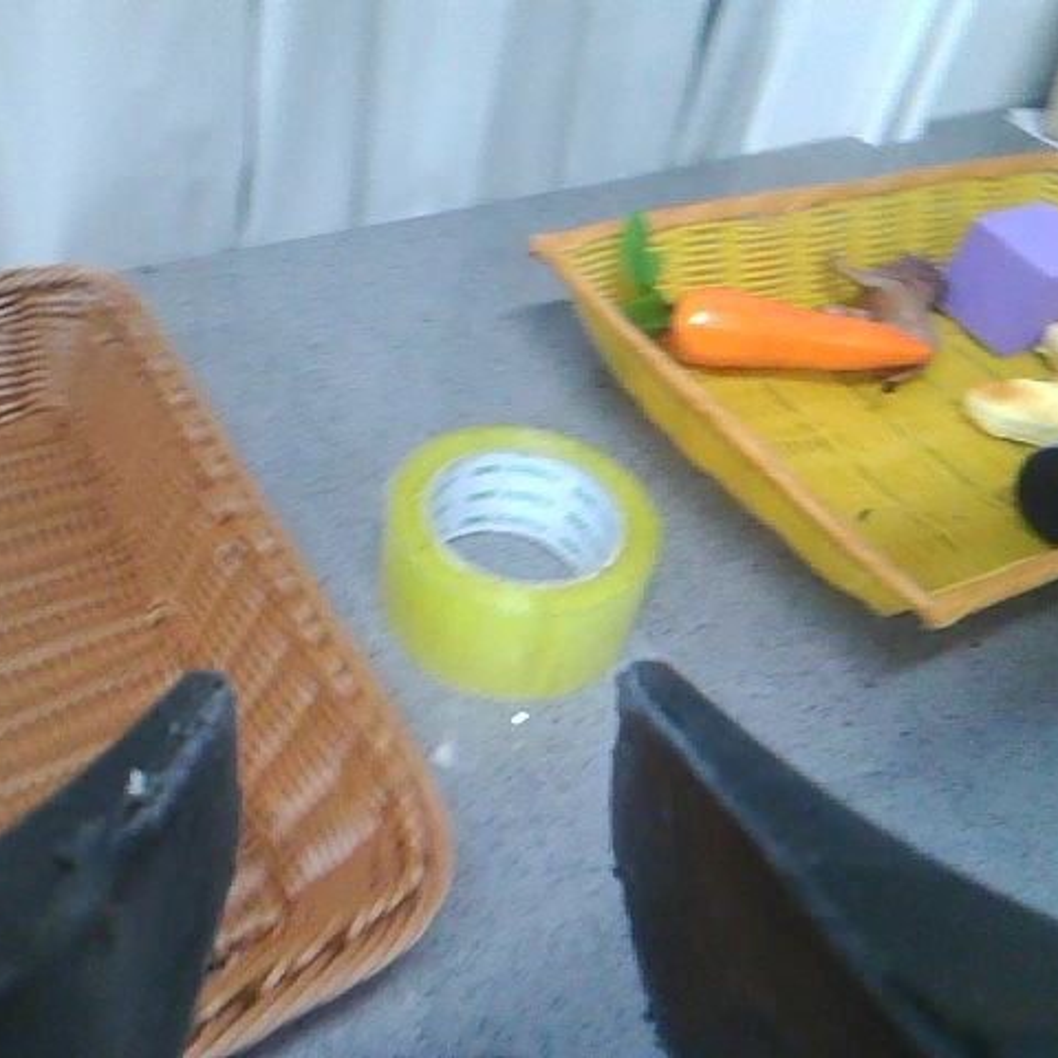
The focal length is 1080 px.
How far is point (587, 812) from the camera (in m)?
0.390
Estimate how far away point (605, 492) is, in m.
0.451
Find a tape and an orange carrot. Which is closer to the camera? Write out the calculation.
Tape: at (503, 638), depth: about 40.0 cm
Orange carrot: at (724, 329), depth: about 56.0 cm
Depths: 40.0 < 56.0
Answer: tape
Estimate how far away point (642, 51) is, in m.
0.714
